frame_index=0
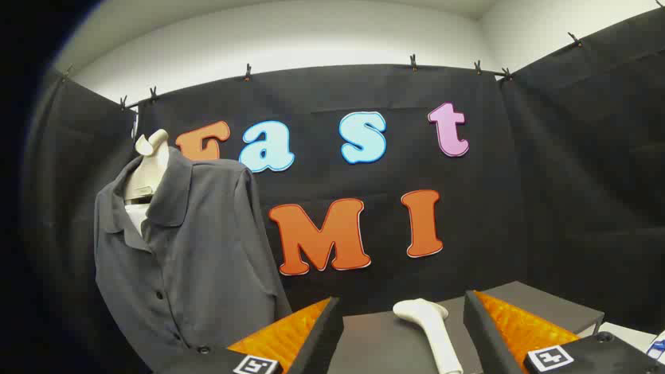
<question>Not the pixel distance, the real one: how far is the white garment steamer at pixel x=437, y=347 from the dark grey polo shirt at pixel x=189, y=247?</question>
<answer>It comes to 454 mm.</answer>
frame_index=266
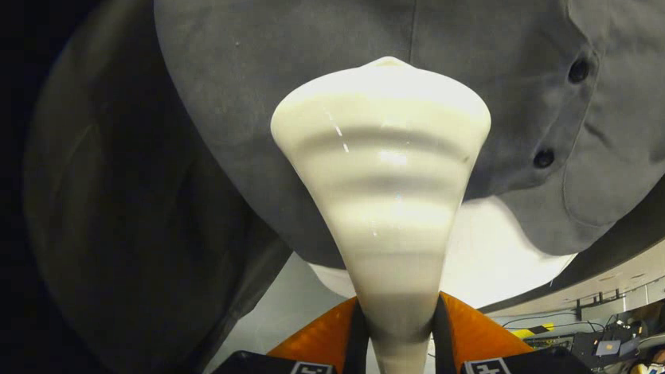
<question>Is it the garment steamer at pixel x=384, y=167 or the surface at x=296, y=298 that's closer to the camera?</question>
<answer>Going with the garment steamer at pixel x=384, y=167.</answer>
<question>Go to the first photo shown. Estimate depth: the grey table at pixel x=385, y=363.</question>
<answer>The grey table at pixel x=385, y=363 sits about 344 mm away.</answer>
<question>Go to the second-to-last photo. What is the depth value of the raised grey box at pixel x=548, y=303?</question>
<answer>358 mm.</answer>
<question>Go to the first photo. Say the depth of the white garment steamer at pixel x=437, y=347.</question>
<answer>Close to 321 mm.</answer>
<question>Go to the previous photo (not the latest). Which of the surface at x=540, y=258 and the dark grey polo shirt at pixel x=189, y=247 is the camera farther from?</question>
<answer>The surface at x=540, y=258 is deeper.</answer>
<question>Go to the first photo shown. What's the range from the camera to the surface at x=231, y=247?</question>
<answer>Approximately 402 mm.</answer>
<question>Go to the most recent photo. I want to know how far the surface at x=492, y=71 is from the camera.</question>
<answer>About 106 mm from the camera.</answer>
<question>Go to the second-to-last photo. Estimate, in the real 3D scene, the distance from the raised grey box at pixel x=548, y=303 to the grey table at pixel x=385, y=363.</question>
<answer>That's roughly 378 mm.</answer>
